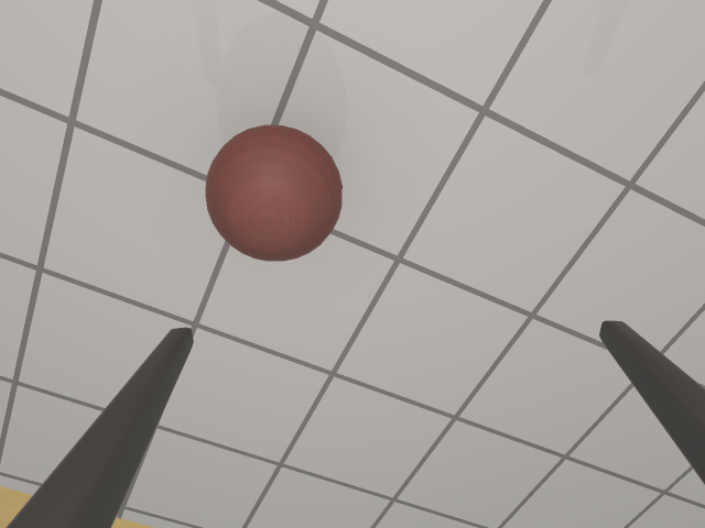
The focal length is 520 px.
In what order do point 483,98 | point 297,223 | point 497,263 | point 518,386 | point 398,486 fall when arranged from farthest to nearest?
point 398,486 > point 518,386 > point 497,263 > point 483,98 > point 297,223

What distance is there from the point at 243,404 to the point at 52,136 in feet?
0.403

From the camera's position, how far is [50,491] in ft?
0.259

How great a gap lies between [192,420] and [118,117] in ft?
0.419

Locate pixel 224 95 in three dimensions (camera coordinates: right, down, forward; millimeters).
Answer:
(-39, -52, 158)

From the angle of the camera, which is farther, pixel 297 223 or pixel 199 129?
pixel 199 129

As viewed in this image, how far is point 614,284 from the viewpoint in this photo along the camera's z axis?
0.627 feet

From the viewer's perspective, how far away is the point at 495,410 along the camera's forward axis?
220 millimetres

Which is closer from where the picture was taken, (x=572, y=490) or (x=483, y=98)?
(x=483, y=98)

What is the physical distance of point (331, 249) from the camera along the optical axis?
0.600 feet

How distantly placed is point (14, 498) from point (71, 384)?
147.8 centimetres

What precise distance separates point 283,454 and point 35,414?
0.347 ft

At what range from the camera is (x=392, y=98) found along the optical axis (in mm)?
159

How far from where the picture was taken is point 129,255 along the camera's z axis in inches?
7.21

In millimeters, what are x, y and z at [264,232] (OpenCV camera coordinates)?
(-23, -8, 136)

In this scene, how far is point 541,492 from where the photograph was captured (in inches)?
9.62

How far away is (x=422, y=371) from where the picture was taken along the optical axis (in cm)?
20.9
